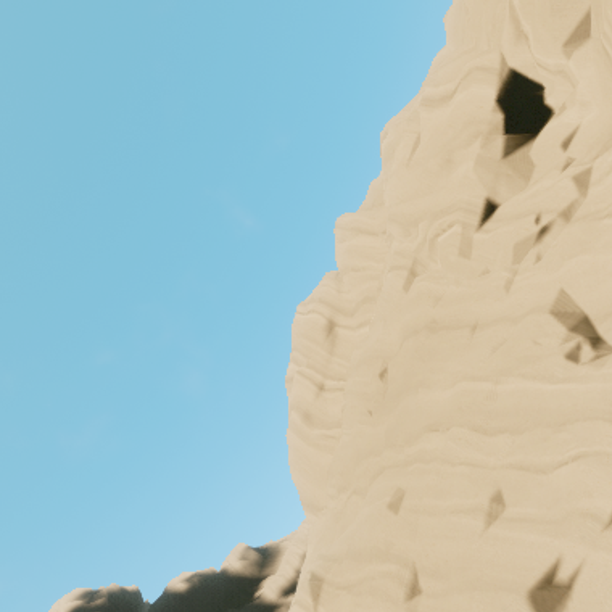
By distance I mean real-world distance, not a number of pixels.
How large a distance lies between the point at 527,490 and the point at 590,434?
5.76 feet

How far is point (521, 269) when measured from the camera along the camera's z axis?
52.4ft

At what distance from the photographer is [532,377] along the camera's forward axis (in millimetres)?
13312

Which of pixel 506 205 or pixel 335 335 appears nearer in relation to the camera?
pixel 506 205

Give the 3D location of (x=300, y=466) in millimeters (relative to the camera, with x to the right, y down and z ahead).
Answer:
(-393, 7365, 24427)

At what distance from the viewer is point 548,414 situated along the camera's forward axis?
12.2 m

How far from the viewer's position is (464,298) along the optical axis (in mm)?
17294

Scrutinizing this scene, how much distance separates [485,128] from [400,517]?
1204 cm

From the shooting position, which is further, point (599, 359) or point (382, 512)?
point (382, 512)

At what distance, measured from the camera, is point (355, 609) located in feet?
41.1

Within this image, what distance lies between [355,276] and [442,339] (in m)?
9.45

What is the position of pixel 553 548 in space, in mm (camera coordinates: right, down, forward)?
(4419, 4373, 10184)

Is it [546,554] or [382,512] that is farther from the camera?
[382,512]

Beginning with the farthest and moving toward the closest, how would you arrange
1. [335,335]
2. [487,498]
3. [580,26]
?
[335,335], [580,26], [487,498]

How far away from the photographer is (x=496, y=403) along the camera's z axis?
45.0 ft

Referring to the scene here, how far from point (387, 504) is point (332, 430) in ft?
30.6

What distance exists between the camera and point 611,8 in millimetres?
12377

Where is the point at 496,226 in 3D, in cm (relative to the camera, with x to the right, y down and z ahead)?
(586, -255, 1679)

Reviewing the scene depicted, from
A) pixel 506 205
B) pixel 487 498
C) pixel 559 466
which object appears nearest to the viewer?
pixel 559 466

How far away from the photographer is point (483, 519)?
11632 millimetres

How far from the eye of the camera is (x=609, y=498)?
9.72 m

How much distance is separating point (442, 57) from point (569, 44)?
7141 millimetres

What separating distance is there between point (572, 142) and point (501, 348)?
6605 mm
